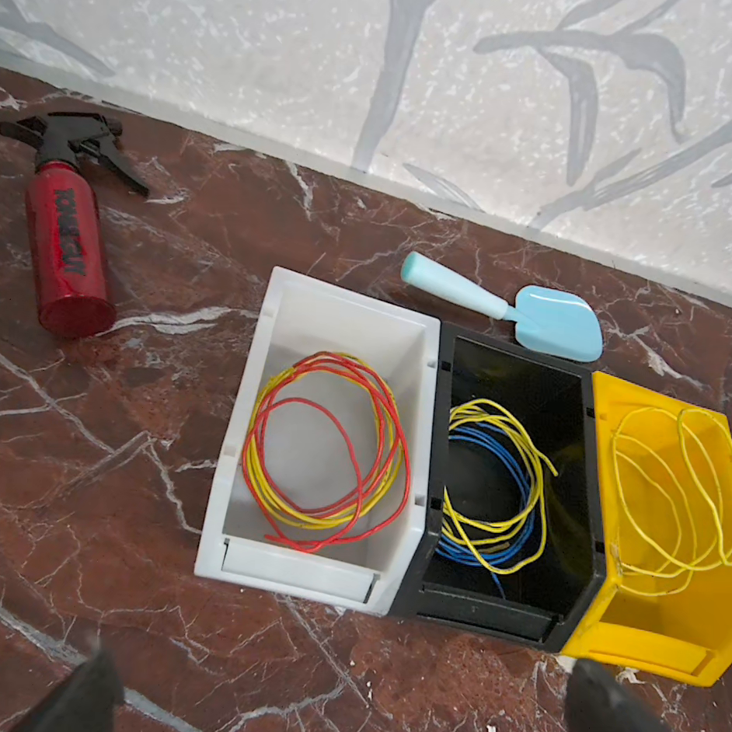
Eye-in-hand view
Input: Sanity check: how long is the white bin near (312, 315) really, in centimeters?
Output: 18.4 cm.
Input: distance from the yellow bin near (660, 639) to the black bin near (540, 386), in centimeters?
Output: 17.7 cm.
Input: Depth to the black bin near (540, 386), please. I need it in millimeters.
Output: 392 mm.
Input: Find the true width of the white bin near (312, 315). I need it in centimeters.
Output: 12.1 cm.
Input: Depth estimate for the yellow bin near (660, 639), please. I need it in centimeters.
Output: 35.2 cm.
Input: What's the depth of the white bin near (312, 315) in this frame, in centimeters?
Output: 36.0 cm.
